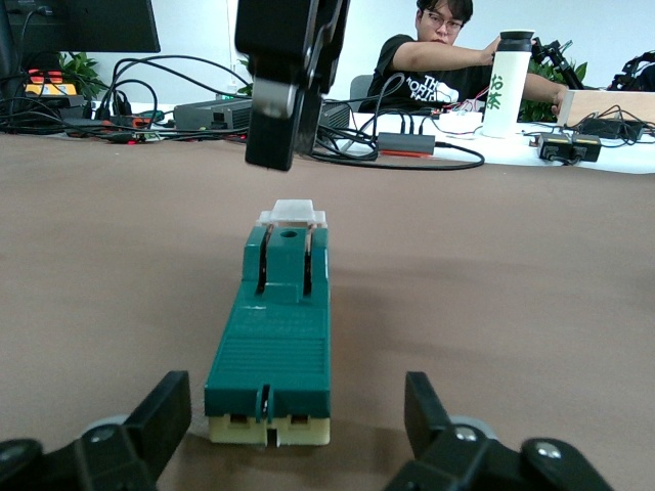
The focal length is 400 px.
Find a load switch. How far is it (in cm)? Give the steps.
Position in the image: (270, 338)
Edge pixels: (226, 323), (330, 323)
Size in the image = 330 - 226 = 104 px
Physical size ≈ 4.4 cm
Distance = focal length * physical size / size in the image = 400 * 4.4 / 104 = 16.9 cm
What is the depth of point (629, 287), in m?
0.264
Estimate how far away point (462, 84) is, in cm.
177.5
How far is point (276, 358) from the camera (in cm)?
15.0
